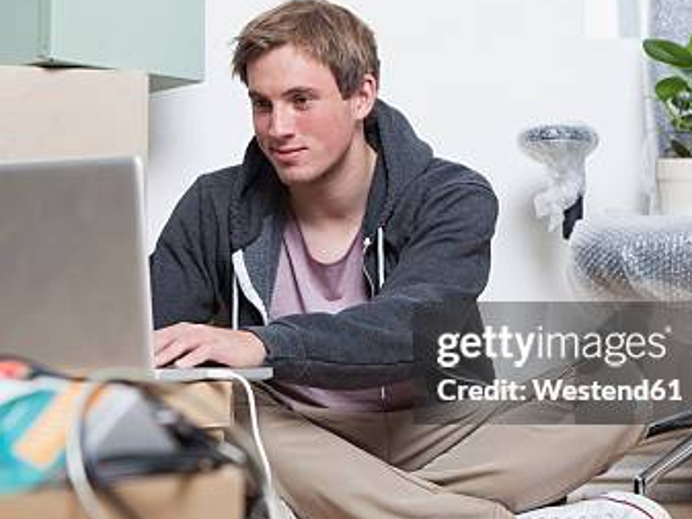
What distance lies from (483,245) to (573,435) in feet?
0.96

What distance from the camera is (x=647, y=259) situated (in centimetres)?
267

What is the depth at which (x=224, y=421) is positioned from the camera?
1333 millimetres

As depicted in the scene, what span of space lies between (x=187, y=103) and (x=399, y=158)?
2.92 feet

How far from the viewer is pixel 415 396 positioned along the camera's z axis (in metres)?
2.22

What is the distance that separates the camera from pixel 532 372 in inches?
118

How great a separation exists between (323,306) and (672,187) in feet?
3.05

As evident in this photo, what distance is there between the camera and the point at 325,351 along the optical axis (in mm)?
1925

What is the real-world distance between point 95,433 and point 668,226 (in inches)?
76.4

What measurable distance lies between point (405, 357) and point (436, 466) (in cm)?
26

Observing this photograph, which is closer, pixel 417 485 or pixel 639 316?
pixel 417 485

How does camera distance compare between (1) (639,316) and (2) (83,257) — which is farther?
(1) (639,316)

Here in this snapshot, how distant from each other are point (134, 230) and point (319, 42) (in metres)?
1.04

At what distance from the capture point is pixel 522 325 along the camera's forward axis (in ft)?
9.99

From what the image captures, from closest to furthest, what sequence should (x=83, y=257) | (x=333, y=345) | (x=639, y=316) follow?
(x=83, y=257) → (x=333, y=345) → (x=639, y=316)

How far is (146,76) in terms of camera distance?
2440mm

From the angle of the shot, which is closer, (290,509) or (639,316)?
(290,509)

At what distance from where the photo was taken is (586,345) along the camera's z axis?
2961 millimetres

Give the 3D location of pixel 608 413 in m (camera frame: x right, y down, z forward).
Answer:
(0.39, 0.23, 2.39)

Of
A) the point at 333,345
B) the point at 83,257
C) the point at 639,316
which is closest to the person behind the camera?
the point at 83,257

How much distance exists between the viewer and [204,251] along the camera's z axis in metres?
2.24

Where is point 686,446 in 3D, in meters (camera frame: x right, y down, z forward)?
(0.57, 0.31, 2.75)

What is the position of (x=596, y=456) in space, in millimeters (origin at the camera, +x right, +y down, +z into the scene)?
(345, 271, 2244)
